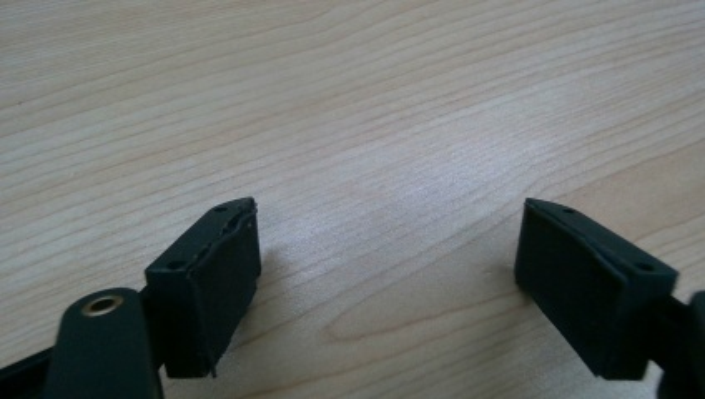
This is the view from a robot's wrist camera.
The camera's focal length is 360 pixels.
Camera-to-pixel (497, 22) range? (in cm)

About 15.9cm.

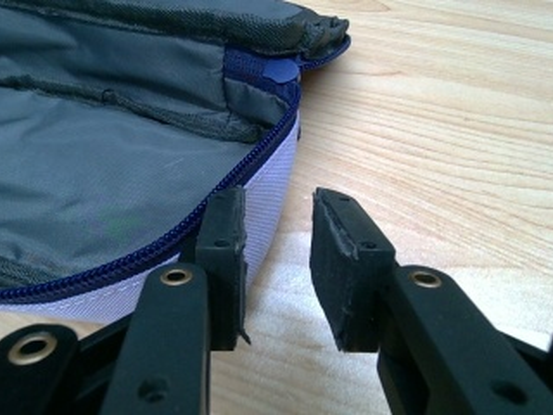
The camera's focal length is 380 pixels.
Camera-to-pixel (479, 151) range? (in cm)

About 17.2cm.

